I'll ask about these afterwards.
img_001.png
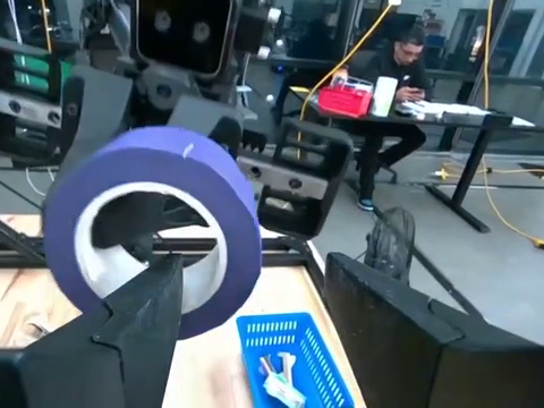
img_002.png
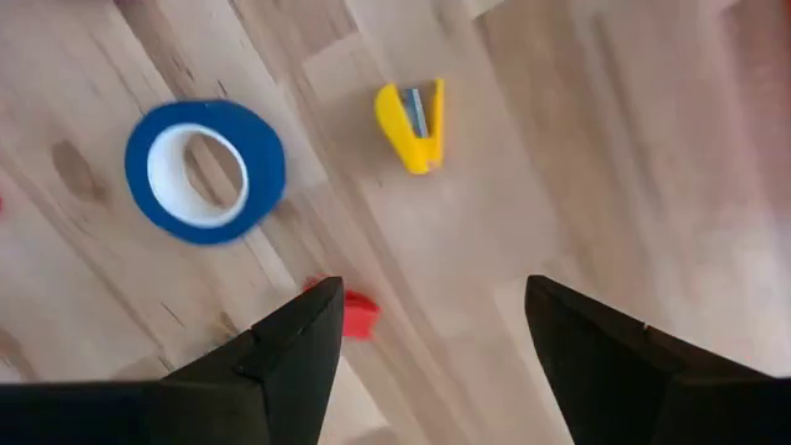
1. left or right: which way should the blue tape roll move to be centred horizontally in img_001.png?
right
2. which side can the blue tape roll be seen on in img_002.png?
left
